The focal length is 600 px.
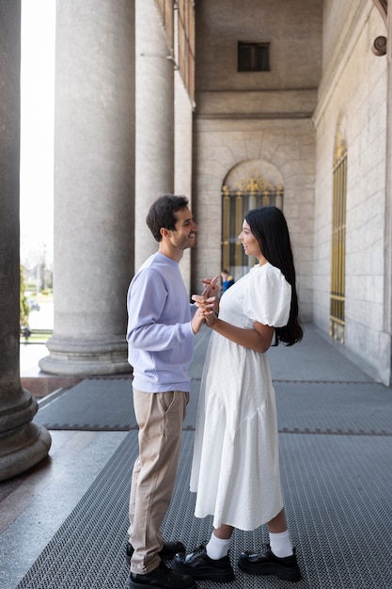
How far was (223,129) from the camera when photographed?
20906 millimetres

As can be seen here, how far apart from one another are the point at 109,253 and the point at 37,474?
4.62 m

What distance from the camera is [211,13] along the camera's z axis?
20938mm

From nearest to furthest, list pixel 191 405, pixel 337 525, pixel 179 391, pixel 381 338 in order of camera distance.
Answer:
pixel 179 391, pixel 337 525, pixel 191 405, pixel 381 338

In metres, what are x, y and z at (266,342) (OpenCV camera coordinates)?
(0.35, 0.24, 2.99)

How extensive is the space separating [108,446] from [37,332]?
90.6ft

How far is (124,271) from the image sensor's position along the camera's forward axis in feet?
29.5

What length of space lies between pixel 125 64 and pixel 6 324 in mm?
5686

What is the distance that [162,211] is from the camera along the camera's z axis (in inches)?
119

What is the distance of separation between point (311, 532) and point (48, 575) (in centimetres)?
157

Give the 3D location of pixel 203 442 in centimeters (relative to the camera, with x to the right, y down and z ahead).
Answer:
(4, 75, 303)

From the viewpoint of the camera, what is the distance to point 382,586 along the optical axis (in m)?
3.01

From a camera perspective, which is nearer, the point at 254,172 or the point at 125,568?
the point at 125,568

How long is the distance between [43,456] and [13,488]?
56cm

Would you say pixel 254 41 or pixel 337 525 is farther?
pixel 254 41

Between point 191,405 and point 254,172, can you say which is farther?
point 254,172

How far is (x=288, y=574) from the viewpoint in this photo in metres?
3.07

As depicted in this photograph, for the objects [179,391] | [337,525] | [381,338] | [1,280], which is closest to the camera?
[179,391]

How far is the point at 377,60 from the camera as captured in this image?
10.1 metres

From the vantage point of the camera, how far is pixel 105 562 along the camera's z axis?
3219mm

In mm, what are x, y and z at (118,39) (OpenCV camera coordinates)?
(-1129, -3737, 8727)

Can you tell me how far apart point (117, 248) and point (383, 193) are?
422 centimetres

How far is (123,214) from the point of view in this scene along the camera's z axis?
8.91 metres
